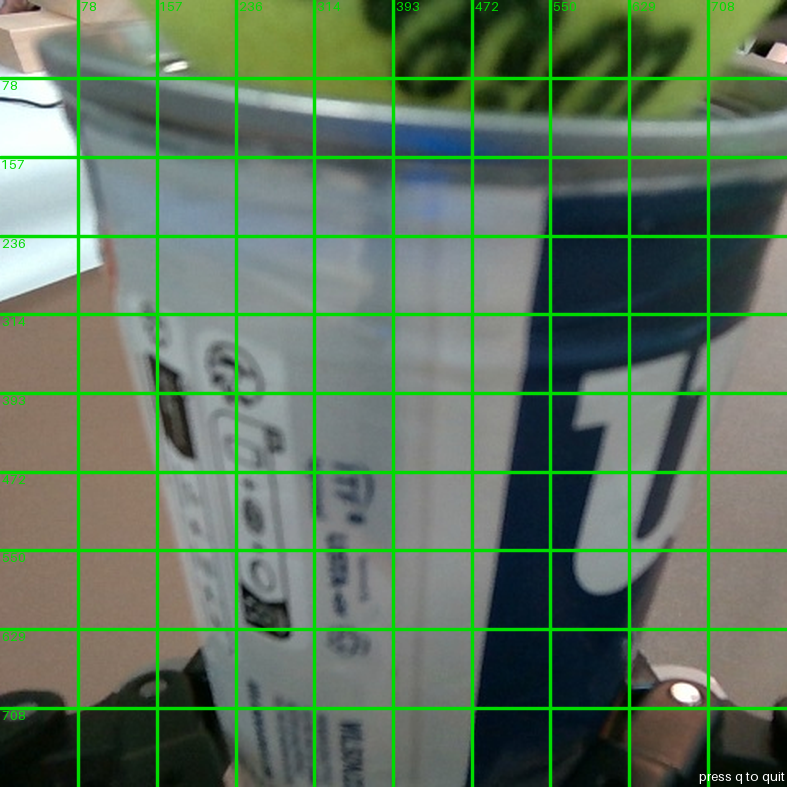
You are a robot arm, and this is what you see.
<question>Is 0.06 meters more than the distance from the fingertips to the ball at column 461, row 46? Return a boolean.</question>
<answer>false</answer>
